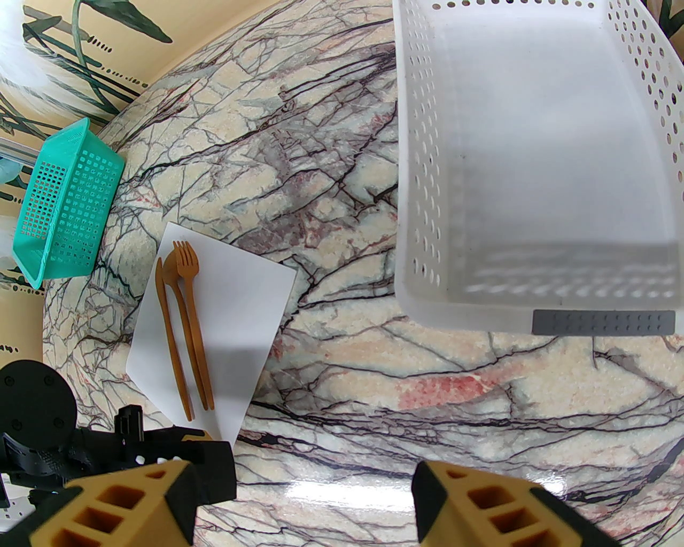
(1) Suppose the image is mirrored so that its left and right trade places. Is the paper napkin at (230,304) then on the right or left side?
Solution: right
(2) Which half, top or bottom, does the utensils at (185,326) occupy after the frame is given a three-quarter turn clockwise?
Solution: bottom
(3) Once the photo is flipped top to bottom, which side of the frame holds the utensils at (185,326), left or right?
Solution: left
